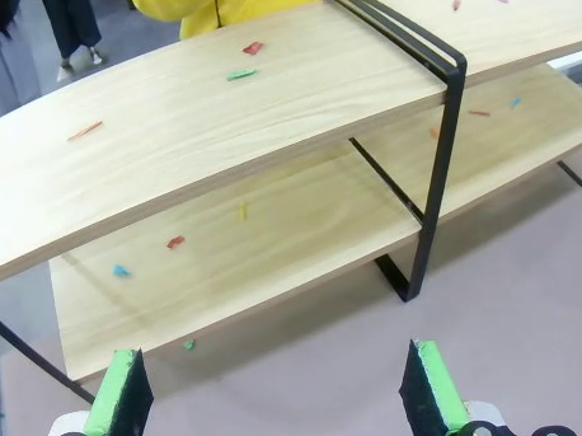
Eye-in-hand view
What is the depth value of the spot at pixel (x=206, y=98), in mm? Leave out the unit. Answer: 356
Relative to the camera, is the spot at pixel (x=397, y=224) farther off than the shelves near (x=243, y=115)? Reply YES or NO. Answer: YES
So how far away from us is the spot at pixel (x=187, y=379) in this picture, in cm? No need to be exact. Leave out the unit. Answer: 55
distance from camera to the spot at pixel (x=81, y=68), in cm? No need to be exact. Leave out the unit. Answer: 289
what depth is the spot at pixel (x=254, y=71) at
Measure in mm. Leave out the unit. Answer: 372
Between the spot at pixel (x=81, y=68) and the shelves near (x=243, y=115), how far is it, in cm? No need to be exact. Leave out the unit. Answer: 309
